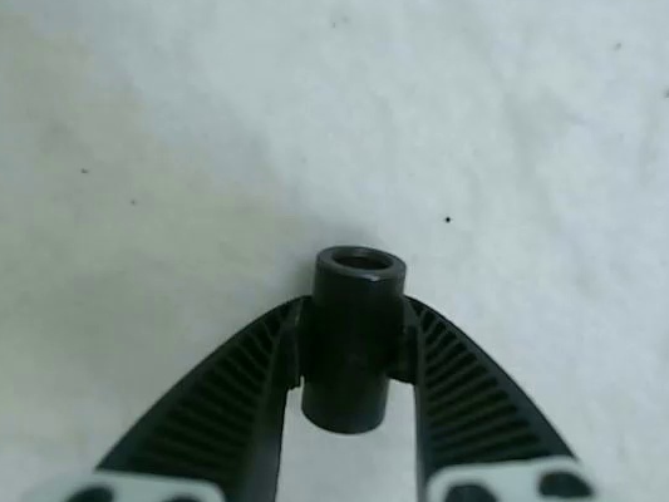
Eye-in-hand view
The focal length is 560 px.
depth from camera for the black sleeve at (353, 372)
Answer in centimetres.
The depth is 11.3 centimetres.

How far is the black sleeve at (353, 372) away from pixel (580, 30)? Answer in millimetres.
It comes to 79 millimetres.

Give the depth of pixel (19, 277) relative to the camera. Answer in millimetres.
The camera is 124 millimetres from pixel (19, 277).

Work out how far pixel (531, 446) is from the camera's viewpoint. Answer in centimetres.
It's 8.4 centimetres away.

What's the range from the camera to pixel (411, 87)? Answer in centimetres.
10.8 centimetres, roughly.

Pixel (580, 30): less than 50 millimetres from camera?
no

